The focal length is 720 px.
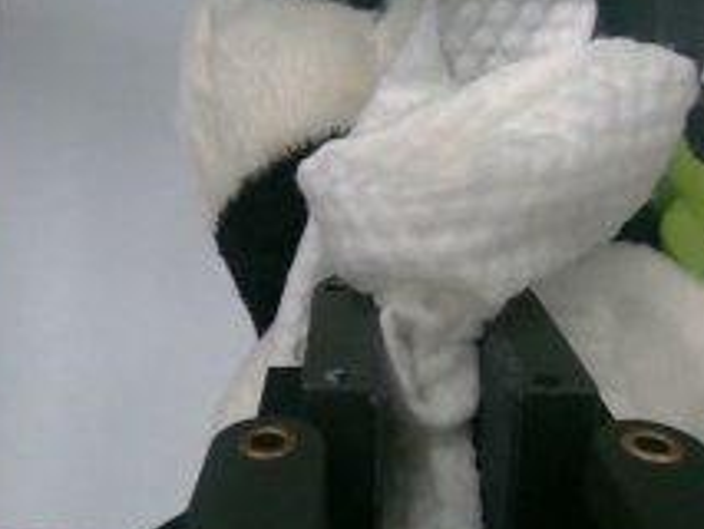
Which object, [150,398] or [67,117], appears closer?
[150,398]

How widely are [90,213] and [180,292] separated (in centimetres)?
5.7

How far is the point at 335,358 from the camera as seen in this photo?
0.260ft

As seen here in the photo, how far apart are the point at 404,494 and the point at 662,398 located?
0.132 ft

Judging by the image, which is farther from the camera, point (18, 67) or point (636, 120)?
point (18, 67)

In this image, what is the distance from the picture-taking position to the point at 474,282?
0.083m

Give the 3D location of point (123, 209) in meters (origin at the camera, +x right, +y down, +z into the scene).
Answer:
(-0.093, -0.022, 0.292)

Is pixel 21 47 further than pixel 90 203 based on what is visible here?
Yes

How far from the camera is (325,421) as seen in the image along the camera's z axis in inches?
2.93

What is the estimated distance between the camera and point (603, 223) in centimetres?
8.4

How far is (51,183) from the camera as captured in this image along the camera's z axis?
301mm

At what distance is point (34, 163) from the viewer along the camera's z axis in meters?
0.307

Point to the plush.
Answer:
(285, 77)

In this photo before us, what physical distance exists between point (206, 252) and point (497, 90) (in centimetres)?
21.0

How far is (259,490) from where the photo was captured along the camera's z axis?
6.2 centimetres

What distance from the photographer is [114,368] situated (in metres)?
0.254

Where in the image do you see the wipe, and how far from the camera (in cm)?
[507,157], 7.7 cm

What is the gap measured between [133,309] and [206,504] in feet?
0.715

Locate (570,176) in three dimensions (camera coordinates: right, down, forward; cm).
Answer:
(2.3, -0.9, 7.7)
